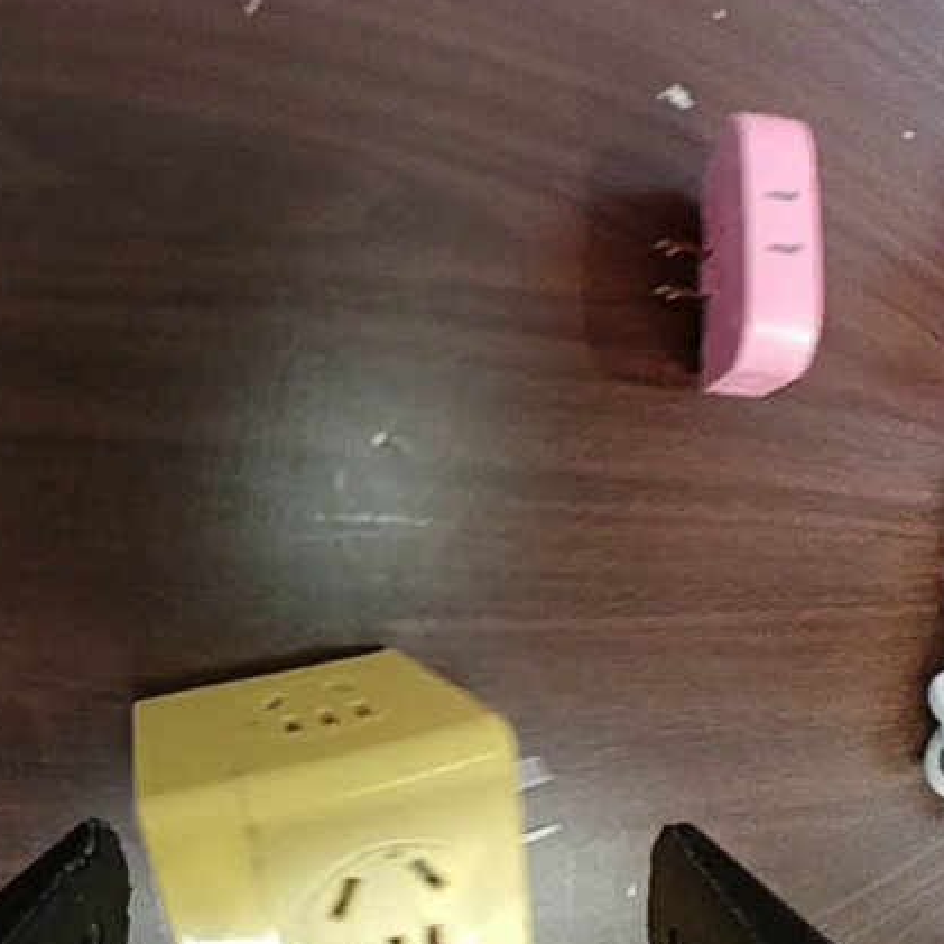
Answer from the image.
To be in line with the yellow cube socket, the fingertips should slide 0.3 inches to the left.
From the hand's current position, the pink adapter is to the right.
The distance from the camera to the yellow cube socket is 4.0 inches.
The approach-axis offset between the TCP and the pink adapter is 3.5 inches.
